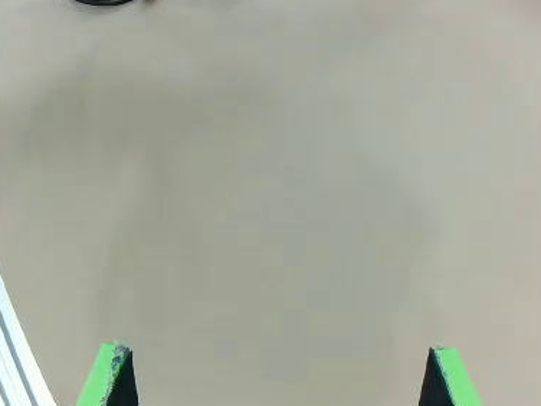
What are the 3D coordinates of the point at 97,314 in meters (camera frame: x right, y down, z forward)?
(-0.123, 0.079, 0.351)

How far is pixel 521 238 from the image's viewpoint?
35.9cm

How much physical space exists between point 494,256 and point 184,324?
22.5 centimetres

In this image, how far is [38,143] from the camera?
1.393 feet

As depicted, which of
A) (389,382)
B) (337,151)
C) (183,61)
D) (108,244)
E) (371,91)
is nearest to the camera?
(389,382)

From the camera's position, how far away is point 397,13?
471 millimetres

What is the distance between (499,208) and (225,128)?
0.226m

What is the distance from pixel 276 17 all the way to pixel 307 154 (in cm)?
15.8

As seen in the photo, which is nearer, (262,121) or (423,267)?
(423,267)

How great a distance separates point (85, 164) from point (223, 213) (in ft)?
0.418

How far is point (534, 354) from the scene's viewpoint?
319mm

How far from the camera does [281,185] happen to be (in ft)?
1.282

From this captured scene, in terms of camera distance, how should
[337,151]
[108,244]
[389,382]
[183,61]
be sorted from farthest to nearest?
[183,61] > [337,151] > [108,244] > [389,382]

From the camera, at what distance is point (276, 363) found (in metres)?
0.330

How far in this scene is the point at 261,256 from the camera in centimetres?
36.5

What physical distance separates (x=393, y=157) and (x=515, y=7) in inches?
9.54

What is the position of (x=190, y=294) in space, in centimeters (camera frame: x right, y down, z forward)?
(-5.5, 6.3, 35.5)

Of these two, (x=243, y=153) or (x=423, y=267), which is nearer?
(x=423, y=267)

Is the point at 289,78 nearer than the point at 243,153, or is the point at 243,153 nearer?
the point at 243,153

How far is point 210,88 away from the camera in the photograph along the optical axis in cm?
43.9

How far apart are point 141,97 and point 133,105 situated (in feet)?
0.037

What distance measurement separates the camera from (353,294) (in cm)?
34.9

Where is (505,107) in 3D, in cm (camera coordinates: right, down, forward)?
(20.4, -8.3, 41.5)
